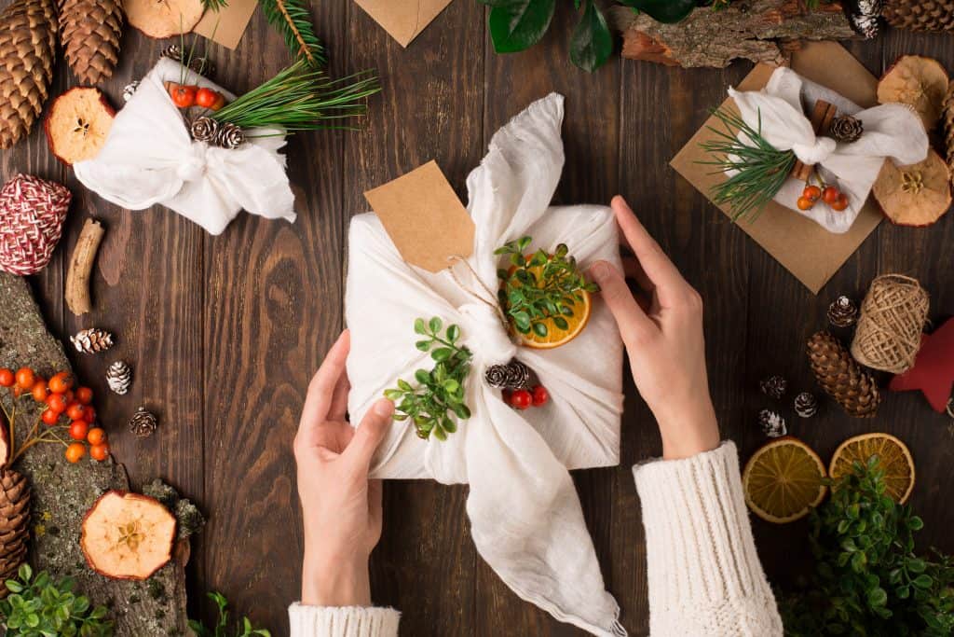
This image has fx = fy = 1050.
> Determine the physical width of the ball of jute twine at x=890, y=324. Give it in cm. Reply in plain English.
Side to side, the width of the ball of jute twine at x=890, y=324 is about 4.9 cm.
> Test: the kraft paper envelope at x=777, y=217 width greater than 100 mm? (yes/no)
yes
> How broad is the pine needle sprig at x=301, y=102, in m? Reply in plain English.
The estimated width of the pine needle sprig at x=301, y=102 is 0.052 m.
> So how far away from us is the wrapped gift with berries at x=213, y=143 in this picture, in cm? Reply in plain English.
From where the picture was taken, the wrapped gift with berries at x=213, y=143 is about 79.6 cm away.
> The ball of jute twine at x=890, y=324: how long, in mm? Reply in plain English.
Physically, the ball of jute twine at x=890, y=324 is about 75 mm in length.
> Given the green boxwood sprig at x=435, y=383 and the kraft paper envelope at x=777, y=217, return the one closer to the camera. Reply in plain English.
Comparing how far the green boxwood sprig at x=435, y=383 and the kraft paper envelope at x=777, y=217 are from the camera, the nearer is the green boxwood sprig.
